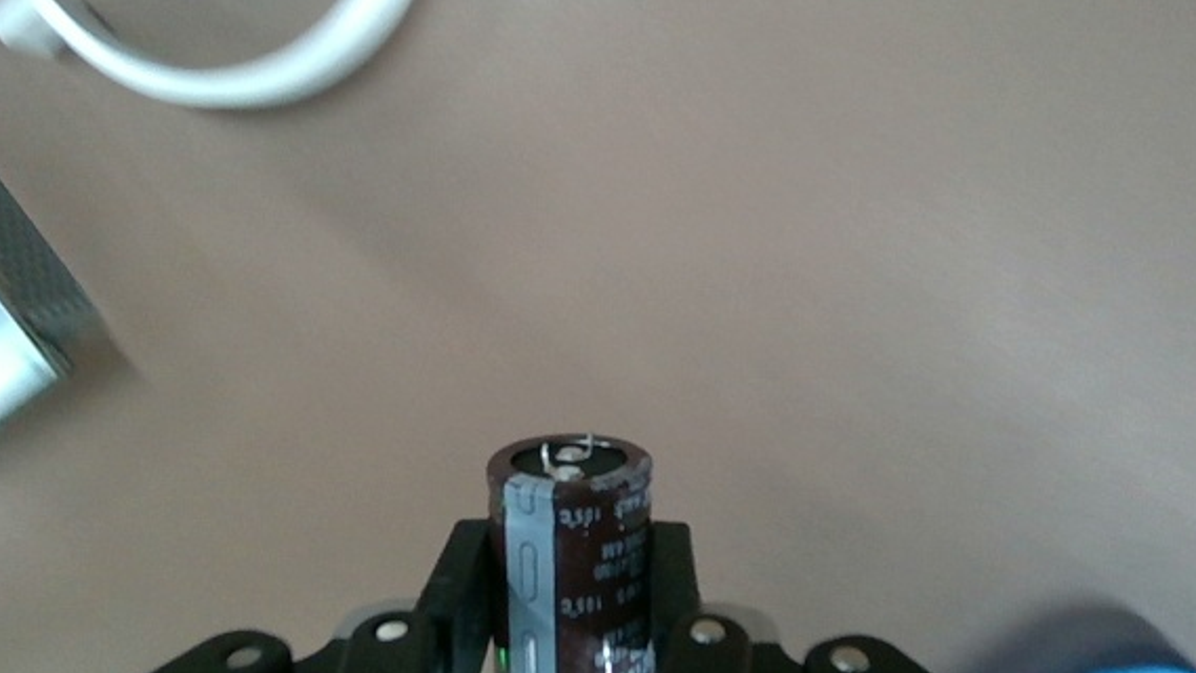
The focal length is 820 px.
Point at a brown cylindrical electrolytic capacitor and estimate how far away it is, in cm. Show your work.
Pixel: (570, 579)
Edges: (498, 584), (651, 582)
Apparent size = √((651 − 498)² + (584 − 582)²) = 153 px
True size ≈ 2.7 cm
Depth = focal length × true size ÷ apparent size = 820 × 2.7 ÷ 153 = 14.5 cm
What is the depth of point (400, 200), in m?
0.317
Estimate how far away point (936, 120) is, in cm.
29.3
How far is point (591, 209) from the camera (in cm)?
31.1
